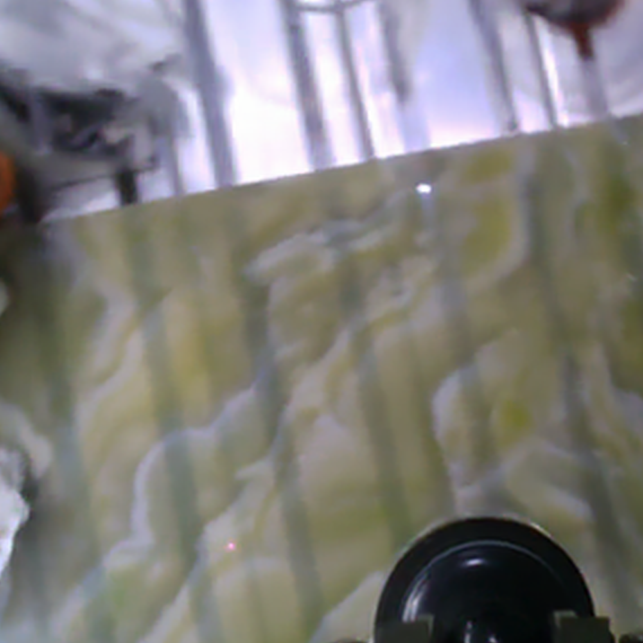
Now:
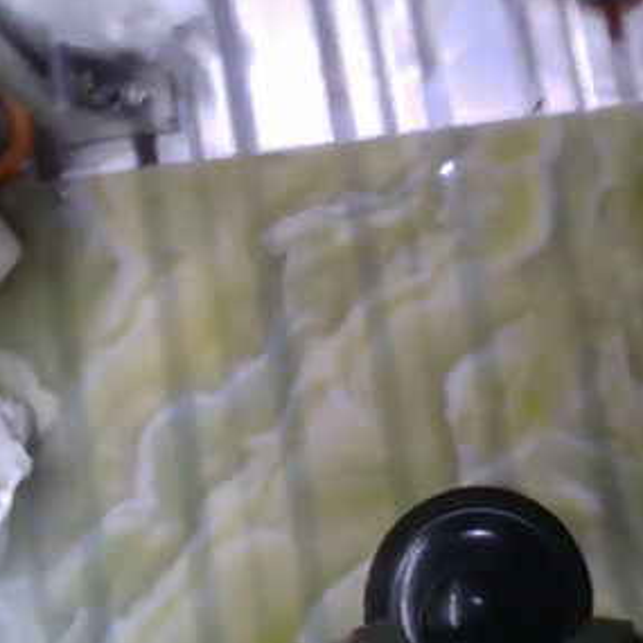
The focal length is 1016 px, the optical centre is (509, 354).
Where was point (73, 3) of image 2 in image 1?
[52, 47]
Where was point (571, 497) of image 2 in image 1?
[561, 506]
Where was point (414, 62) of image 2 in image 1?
[388, 88]
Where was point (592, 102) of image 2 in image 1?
[563, 120]
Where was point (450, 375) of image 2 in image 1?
[436, 394]
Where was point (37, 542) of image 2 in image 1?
[39, 587]
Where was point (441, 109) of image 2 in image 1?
[417, 133]
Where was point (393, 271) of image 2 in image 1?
[376, 295]
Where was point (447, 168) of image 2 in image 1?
[424, 191]
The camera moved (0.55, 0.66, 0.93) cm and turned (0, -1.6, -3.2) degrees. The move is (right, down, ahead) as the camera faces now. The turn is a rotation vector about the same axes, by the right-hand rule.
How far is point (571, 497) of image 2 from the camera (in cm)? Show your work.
In image 1: (561, 506)
Lens distortion: small
Without the rotation = (561, 506) rotated by (0, 1.6, 3.2) degrees = (581, 510)
Parallax in y = 510 − 497 = 13 px
Pixels from centre = 510 − 354 = 156 px
Depth = (focal length × move down − pixels from centre × move ahead) ÷ parallax = (1016 × 0.66 − 156 × 0.93) ÷ 13 = (670.56 − 145.08) ÷ 13 = 525.48 ÷ 13 = 40.4 cm
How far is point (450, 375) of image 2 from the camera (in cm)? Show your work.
In image 1: (436, 394)
Lens distortion: small
Without the rotation = (436, 394) rotated by (0, 1.6, 3.2) degrees = (462, 391)
Parallax in y = 391 − 375 = 16 px
Pixels from centre = 391 − 354 = 37 px
Depth = (focal length × move down − pixels from centre × move ahead) ÷ parallax = (1016 × 0.66 − 37 × 0.93) ÷ 16 = (670.56 − 34.41) ÷ 16 = 636.15 ÷ 16 = 39.8 cm
